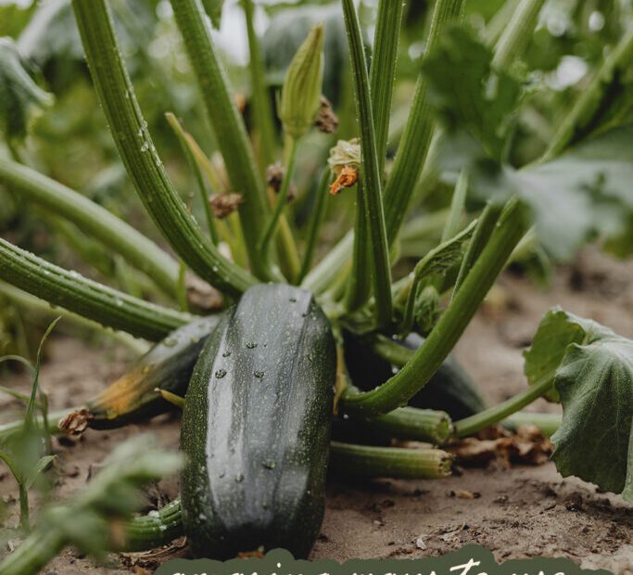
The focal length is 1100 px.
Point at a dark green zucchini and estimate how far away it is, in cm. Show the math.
Location: (259, 427)
Edge pixels: (240, 551), (281, 286)
Apparent size = √((281 - 240)² + (551 - 286)²) = 268 px
Physical size ≈ 16.9 cm
Distance = focal length × physical size / apparent size = 1100 × 16.9 / 268 = 69.4 cm
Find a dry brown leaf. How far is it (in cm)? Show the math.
Location: (503, 448)
Edge pixels: (448, 451), (552, 445)
Apparent size = √((552 - 448)² + (451 - 445)²) = 104 px
Physical size ≈ 8.2 cm
Distance = focal length × physical size / apparent size = 1100 × 8.2 / 104 = 86.7 cm
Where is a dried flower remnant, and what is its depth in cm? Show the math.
Location: (345, 164)
Edge pixels: (337, 193), (349, 140)
Apparent size = √((349 - 337)² + (193 - 140)²) = 54 px
Physical size ≈ 3.7 cm
Distance = focal length × physical size / apparent size = 1100 × 3.7 / 54 = 75.4 cm
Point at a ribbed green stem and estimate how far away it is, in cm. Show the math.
Location: (447, 323)
Edge pixels: (371, 415), (523, 211)
Apparent size = √((523 - 371)² + (415 - 211)²) = 254 px
Physical size ≈ 15.6 cm
Distance = focal length × physical size / apparent size = 1100 × 15.6 / 254 = 67.6 cm
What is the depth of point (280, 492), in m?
0.66
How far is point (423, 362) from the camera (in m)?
0.70
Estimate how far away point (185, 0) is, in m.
0.80
